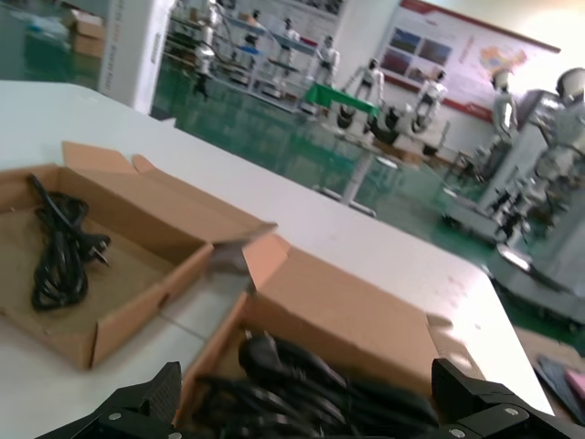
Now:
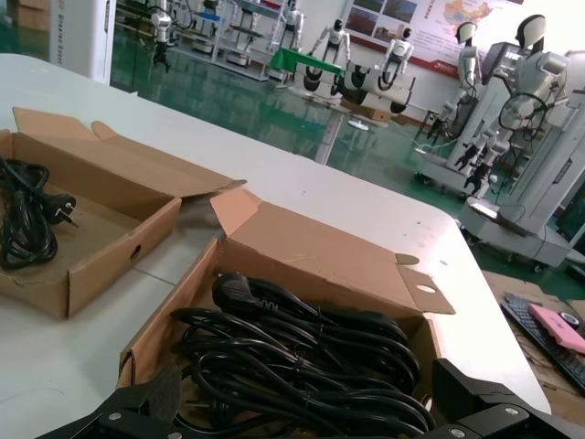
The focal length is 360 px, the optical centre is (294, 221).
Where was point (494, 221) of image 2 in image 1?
[526, 273]
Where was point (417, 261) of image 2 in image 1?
[449, 323]
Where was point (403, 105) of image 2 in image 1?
[435, 149]
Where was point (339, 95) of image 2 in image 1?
[371, 134]
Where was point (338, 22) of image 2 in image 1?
[373, 61]
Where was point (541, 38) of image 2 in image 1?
[581, 90]
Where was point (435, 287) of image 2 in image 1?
[470, 359]
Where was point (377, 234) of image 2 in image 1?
[408, 289]
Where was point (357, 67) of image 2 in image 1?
[391, 109]
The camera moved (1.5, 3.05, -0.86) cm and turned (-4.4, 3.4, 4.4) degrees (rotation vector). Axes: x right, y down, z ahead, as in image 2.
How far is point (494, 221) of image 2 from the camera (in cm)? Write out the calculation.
Same point in image 1: (526, 273)
Lens distortion: small
With the camera's turn undone = (526, 273) rotated by (4.4, -3.4, -4.4) degrees = (498, 227)
Parallax in y = 227 - 221 = 6 px, too small to triangulate
Depth by eye: about 185.3 cm
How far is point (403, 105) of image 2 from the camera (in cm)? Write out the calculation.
Same point in image 1: (435, 149)
Lens distortion: small
With the camera's turn undone = (435, 149) rotated by (4.4, -3.4, -4.4) degrees = (406, 112)
Parallax in y = 112 - 105 = 7 px, too small to triangulate
Depth by eye: about 163.8 cm
